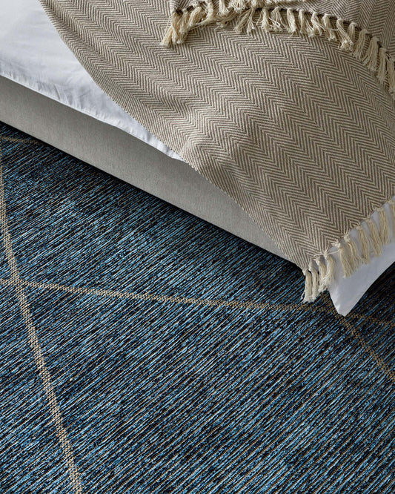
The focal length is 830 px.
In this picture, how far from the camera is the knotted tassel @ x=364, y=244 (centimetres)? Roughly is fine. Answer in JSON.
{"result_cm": 170}

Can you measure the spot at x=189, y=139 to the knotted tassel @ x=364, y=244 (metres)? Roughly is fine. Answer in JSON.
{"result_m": 0.42}

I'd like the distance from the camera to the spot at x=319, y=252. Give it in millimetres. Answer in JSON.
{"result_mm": 1717}

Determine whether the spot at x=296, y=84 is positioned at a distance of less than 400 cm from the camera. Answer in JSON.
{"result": true}

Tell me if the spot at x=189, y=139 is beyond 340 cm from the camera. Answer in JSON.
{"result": false}

